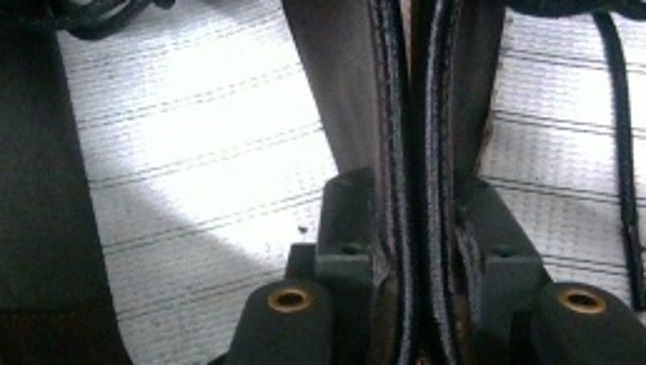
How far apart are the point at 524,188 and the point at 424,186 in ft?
0.245

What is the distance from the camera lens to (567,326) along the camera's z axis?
0.207ft

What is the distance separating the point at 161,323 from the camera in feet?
0.535

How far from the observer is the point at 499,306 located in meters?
0.074

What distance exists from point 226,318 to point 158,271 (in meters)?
0.025

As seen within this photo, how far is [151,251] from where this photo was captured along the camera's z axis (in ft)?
0.548

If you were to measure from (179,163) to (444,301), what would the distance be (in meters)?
0.112

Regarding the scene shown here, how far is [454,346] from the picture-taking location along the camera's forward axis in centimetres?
7.6

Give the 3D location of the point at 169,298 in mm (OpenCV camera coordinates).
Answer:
(-46, 35, 165)

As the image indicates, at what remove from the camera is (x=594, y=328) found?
6.3cm

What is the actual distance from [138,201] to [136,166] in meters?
0.011

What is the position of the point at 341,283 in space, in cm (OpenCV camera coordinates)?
(0.3, 1.4, 7.7)

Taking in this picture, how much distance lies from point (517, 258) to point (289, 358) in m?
0.034

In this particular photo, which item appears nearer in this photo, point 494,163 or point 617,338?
point 617,338

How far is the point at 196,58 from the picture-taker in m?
0.167

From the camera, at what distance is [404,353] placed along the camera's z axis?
7.7 centimetres

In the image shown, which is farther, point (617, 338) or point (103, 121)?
point (103, 121)

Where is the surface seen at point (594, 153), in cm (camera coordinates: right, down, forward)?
(7.6, -0.8, 14.9)

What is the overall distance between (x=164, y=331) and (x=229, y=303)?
0.068 feet

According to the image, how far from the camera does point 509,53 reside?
0.484 feet
